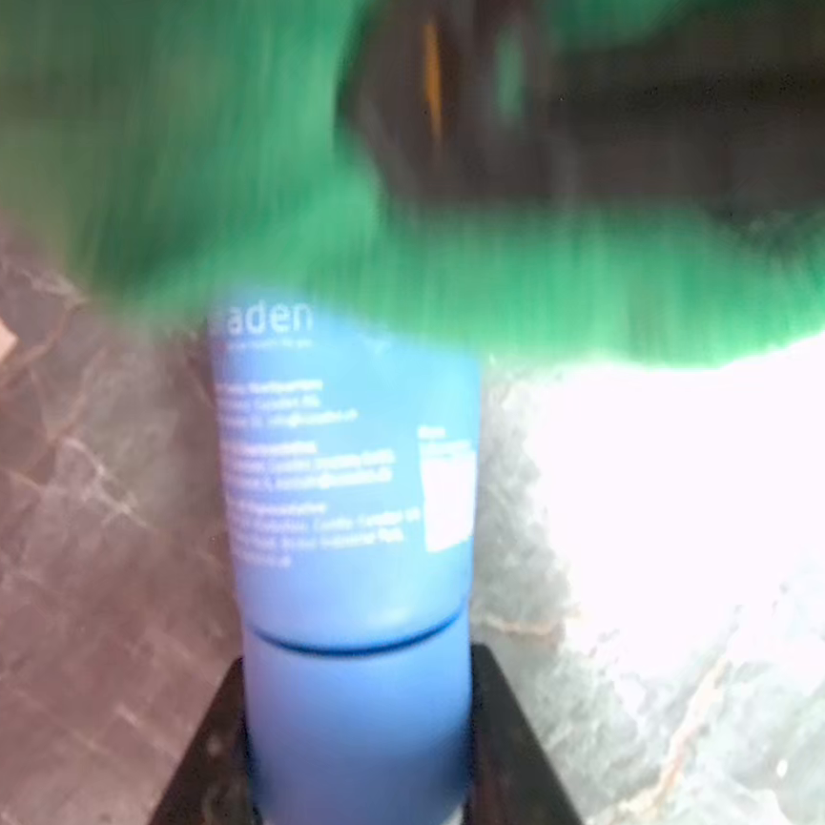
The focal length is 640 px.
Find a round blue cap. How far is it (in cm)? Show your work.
Position in the image: (358, 725)
Edges: (249, 745), (469, 727)
Size in the image = √((469 − 249)² + (745 − 727)²) = 221 px
Real size ≈ 2.5 cm
Distance = focal length × real size ÷ size in the image = 640 × 2.5 ÷ 221 = 7.2 cm
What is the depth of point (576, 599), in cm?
9.7
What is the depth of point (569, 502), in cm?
9.6
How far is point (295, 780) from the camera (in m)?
0.071
